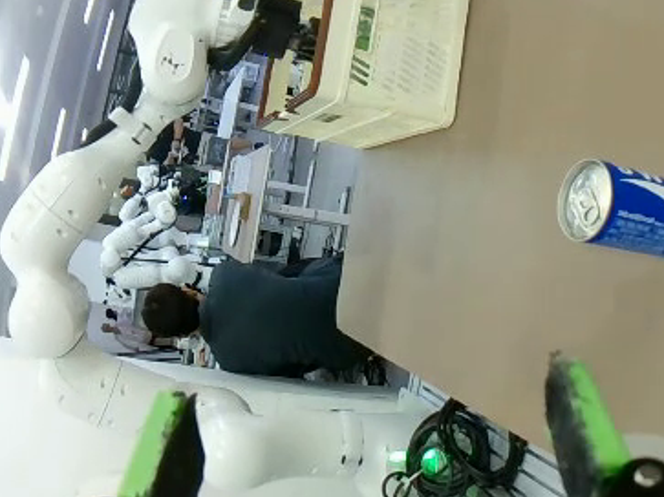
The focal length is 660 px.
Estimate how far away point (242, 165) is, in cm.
327.9
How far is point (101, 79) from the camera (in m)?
4.744
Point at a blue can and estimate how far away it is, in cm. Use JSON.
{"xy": [652, 211], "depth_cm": 38.7}
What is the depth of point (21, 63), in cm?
394.6
